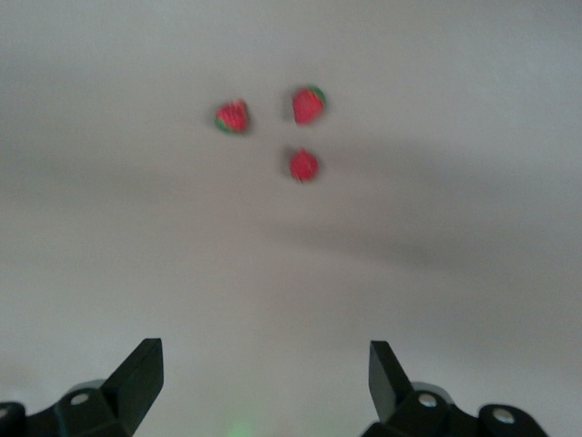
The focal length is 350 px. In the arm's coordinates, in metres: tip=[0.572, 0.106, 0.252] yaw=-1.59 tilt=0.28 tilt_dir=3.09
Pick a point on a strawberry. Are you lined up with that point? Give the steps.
Strawberry: pixel (231, 118)
Spot straight below the gripper: (283, 184)
Offset right in the picture ~ -0.050 m
Offset up in the picture ~ 0.077 m
Picture right, in the arm's axes = (cos(yaw), sin(yaw)) = (cos(-1.59), sin(-1.59)) = (-0.019, -1.000)
Picture up, in the arm's axes = (-sin(yaw), cos(yaw)) = (1.000, -0.019)
Move = offset right * picture right + offset up * picture up = -0.050 * (-0.019, -1.000) + 0.077 * (1.000, -0.019) = (0.078, 0.049) m
New position = tip + move = (0.572, 0.106) + (0.078, 0.049) = (0.650, 0.155) m
Length of the move = sqrt(0.078**2 + 0.049**2) = 0.092 m
Lined up (within 0.02 m)? 0.092 >= 0.02, so no
